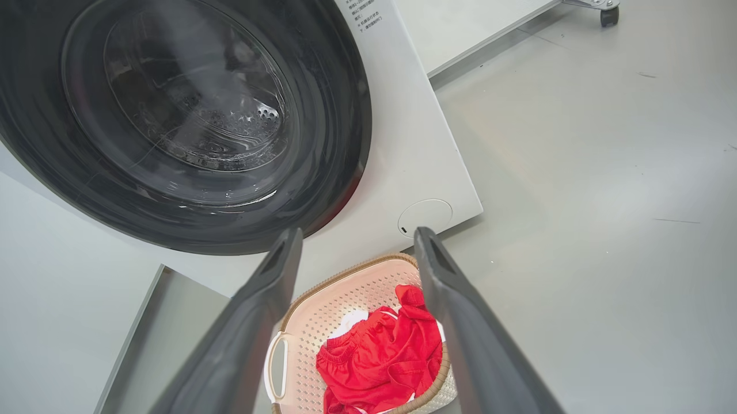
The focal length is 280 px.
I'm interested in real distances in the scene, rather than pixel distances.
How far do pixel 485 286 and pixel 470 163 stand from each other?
364 mm

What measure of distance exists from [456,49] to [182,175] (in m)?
0.962

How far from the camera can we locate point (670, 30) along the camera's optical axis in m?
0.653

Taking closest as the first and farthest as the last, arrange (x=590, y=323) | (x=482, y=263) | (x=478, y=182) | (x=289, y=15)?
(x=289, y=15) → (x=590, y=323) → (x=482, y=263) → (x=478, y=182)

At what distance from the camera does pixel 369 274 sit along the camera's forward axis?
511 millimetres

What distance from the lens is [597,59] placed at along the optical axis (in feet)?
2.402

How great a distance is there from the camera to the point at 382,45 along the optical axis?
14.64 inches

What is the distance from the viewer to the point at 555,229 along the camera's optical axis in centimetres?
51.9

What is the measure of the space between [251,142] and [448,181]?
363 millimetres

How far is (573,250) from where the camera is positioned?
480 millimetres

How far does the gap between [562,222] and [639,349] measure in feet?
0.782

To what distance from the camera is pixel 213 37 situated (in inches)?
14.31

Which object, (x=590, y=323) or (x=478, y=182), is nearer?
(x=590, y=323)

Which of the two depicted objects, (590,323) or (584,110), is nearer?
(590,323)

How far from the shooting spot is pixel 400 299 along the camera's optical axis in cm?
49.4

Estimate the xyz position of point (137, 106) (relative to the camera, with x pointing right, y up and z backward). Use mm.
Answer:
(-358, 190, -420)

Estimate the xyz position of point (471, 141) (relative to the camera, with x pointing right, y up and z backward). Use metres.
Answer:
(0.289, 0.255, -0.806)

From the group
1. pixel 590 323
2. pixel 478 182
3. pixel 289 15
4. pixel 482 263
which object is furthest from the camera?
pixel 478 182

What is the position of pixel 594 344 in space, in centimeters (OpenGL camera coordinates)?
(31.3, -16.0, -38.5)

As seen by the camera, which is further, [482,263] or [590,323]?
[482,263]

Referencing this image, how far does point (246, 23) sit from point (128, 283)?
121.6cm

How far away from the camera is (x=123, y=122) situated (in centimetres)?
42.6

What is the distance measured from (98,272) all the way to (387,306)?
1150 mm
